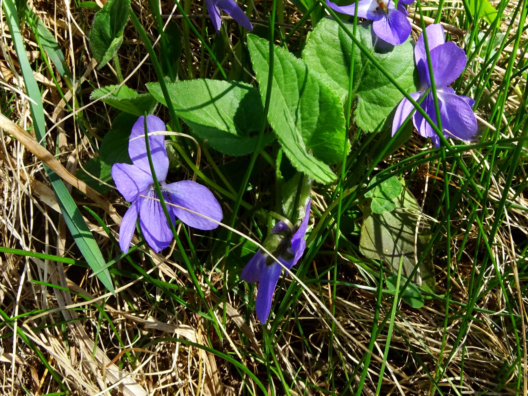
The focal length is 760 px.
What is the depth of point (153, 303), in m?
0.139
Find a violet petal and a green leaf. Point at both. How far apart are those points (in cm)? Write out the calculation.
Violet petal: pixel (154, 146), depth ≈ 12.7 cm
Green leaf: pixel (39, 134), depth ≈ 14.0 cm
Gap across the image ≈ 2.4 cm
Depth gap = 14.0 - 12.7 = 1.3 cm
Straight-line distance = sqrt(gap across the image^2 + depth gap^2) = sqrt(2.4^2 + 1.3^2) = 2.7 cm
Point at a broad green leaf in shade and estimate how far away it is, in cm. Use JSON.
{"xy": [300, 110], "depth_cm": 13.0}
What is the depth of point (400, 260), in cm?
14.4
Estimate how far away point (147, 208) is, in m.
0.126
